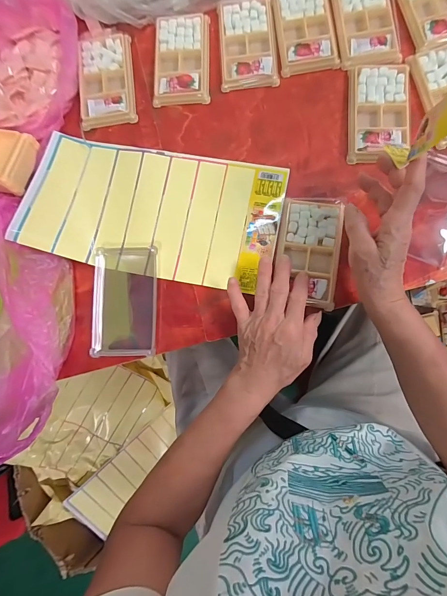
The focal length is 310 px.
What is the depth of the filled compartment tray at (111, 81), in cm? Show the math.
Opposite edges: (101, 32), (110, 126)
Real size: about 13.5 cm
Size in pixels = sqrt((110 - 101)^2 + (126 - 32)^2) = 94 px
Distance = focal length * real size / size in pixels = 310 * 13.5 / 94 = 44.5 cm
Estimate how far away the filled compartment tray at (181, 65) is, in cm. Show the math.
Opposite edges: (180, 15), (181, 104)
Real size: about 12.8 cm
Size in pixels = sqrt((181 - 180)^2 + (104 - 15)^2) = 89 px
Distance = focal length * real size / size in pixels = 310 * 12.8 / 89 = 44.6 cm
